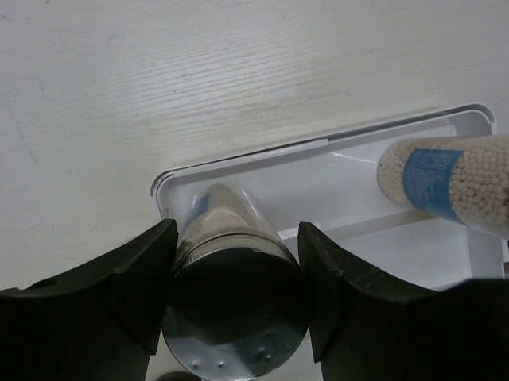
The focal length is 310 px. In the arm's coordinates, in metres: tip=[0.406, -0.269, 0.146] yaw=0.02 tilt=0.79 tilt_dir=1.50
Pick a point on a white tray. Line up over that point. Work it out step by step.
White tray: at (319, 182)
Spot straight below the gripper: (237, 228)
Gap right in the image ≈ 0.078 m
Gap up in the image ≈ 0.015 m
Image right, in the arm's axes = (cos(yaw), sin(yaw)) = (cos(0.02), sin(0.02)) = (1.000, 0.020)
Image up, in the arm's axes = (-sin(yaw), cos(yaw)) = (-0.020, 1.000)
Move = gap right × image right + gap up × image up = 0.078 × (1.000, 0.020) + 0.015 × (-0.020, 1.000) = (0.078, 0.017) m
New position = tip + move = (0.406, -0.269) + (0.078, 0.017) = (0.484, -0.252) m
Length of the move = √(0.078² + 0.017²) = 0.080 m
Lined up already (within 0.02 m)? 0.080 ≥ 0.02, so no
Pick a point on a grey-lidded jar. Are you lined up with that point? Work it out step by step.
Grey-lidded jar: at (235, 321)
Spot straight below the gripper: (237, 228)
Gap right in the image ≈ -0.003 m
Gap up in the image ≈ -0.026 m
Image right, in the arm's axes = (cos(yaw), sin(yaw)) = (cos(0.02), sin(0.02)) = (1.000, 0.020)
Image up, in the arm's axes = (-sin(yaw), cos(yaw)) = (-0.020, 1.000)
Move = gap right × image right + gap up × image up = -0.003 × (1.000, 0.020) + (-0.026) × (-0.020, 1.000) = (-0.002, -0.026) m
New position = tip + move = (0.406, -0.269) + (-0.002, -0.026) = (0.404, -0.295) m
Length of the move = √((-0.002)² + (-0.026)²) = 0.026 m
Lined up (within 0.02 m)? 0.026 ≥ 0.02, so no
